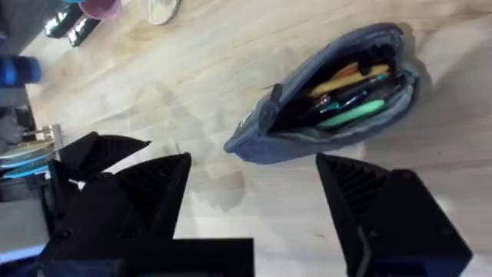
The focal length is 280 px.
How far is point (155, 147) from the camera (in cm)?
54.2
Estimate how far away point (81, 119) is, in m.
0.68
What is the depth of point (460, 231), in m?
0.29
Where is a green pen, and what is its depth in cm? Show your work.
Position in the image: (357, 114)
Endpoints: (318, 126), (385, 102)
Size in the image = √((385 - 318)² + (126 - 102)²) = 71 px
True size ≈ 7.0 cm
Distance from the camera = focal length · true size / size in the image = 280 · 7.0 / 71 = 27.6 cm
